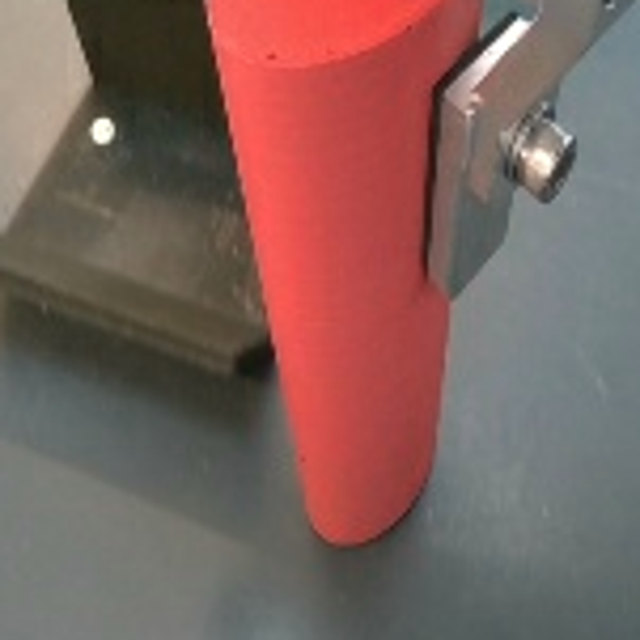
[INFO] distance camera to pixel [260, 6] (cm): 11
[INFO] lens-to-pixel [434, 146] distance (cm): 12
[INFO] pixel [608, 74] minus pixel [129, 489] depth (cm): 7
